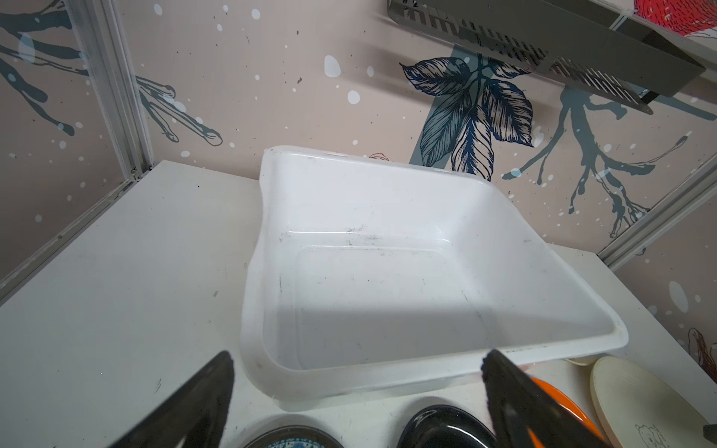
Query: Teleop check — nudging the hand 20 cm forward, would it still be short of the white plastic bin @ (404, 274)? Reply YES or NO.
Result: YES
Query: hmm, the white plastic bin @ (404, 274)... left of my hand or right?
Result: right
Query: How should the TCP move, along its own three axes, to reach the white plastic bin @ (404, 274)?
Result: right: 9.1 cm; down: 20.2 cm; forward: 30.4 cm
